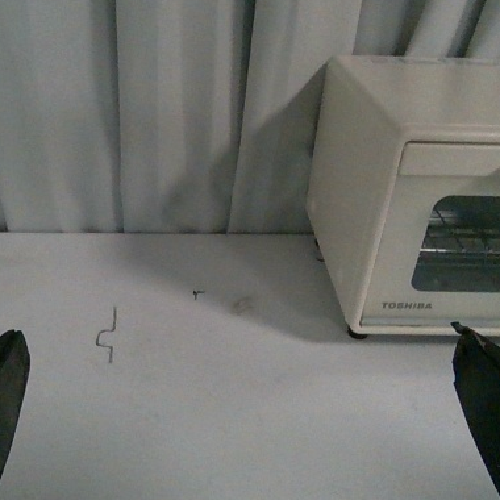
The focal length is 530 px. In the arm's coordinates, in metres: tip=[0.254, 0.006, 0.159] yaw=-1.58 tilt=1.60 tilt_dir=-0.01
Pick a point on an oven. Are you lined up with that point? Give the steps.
Oven: at (459, 191)
Spot straight below the gripper: below the picture
Gap right in the picture ~ 0.186 m
Gap up in the picture ~ 0.250 m
Picture right, in the arm's axes = (cos(yaw), sin(yaw)) = (cos(-1.58), sin(-1.58)) = (-0.009, -1.000)
Picture up, in the arm's axes = (-sin(yaw), cos(yaw)) = (1.000, -0.009)
Move = gap right * picture right + gap up * picture up = 0.186 * (-0.009, -1.000) + 0.250 * (1.000, -0.009) = (0.248, -0.188) m
Goal = tip + move = (0.254, 0.006) + (0.248, -0.188) = (0.502, -0.182) m
Distance to move = sqrt(0.248**2 + (-0.188)**2) = 0.311 m
Lined up (within 0.02 m)? 0.311 >= 0.02, so no
